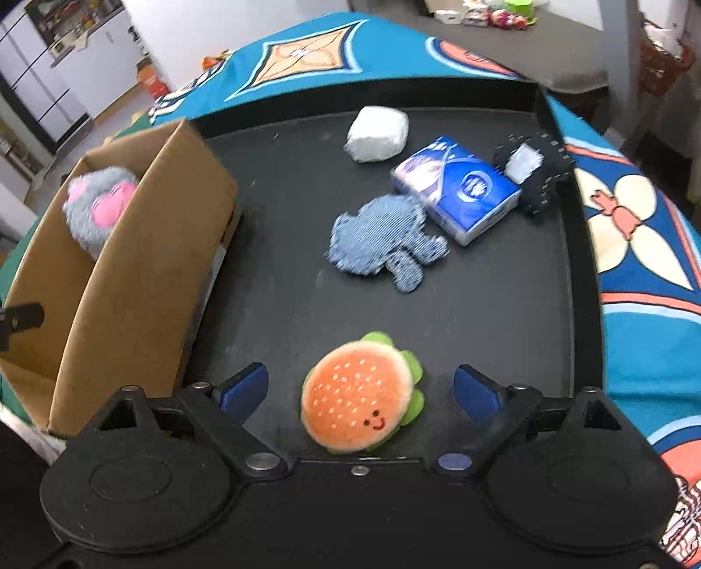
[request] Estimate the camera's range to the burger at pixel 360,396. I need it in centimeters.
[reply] approximately 14.1 cm
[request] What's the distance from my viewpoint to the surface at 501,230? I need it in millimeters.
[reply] approximately 196 mm
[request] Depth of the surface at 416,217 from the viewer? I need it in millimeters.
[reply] approximately 194 mm
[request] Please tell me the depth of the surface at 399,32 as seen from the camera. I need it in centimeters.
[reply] approximately 35.5 cm
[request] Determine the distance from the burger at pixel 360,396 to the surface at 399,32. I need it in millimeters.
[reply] approximately 468 mm
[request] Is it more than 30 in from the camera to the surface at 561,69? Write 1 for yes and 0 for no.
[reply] 0
